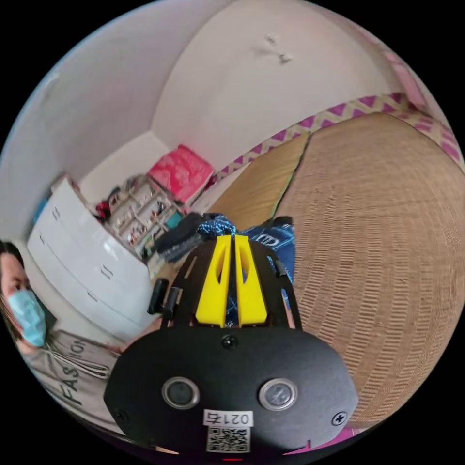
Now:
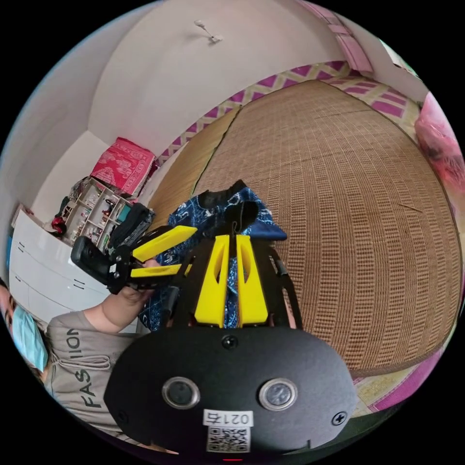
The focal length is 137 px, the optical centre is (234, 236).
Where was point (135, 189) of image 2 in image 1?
[189, 199]
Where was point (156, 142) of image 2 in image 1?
[216, 157]
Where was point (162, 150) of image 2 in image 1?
[223, 166]
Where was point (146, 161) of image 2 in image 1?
[204, 173]
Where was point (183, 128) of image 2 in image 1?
[248, 147]
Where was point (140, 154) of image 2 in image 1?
[200, 166]
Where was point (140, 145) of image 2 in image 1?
[201, 157]
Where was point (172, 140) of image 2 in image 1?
[234, 158]
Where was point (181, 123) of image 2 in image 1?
[247, 143]
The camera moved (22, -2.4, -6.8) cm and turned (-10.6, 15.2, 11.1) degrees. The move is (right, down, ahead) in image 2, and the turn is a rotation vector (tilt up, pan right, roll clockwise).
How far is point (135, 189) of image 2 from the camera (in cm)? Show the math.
In image 1: (189, 199)
Lens distortion: too large to triangulate
Depth by eye ≈ 213.7 cm
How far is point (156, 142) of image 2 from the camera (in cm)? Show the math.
In image 1: (216, 157)
Lens distortion: too large to triangulate
Depth by eye ≈ 192.6 cm
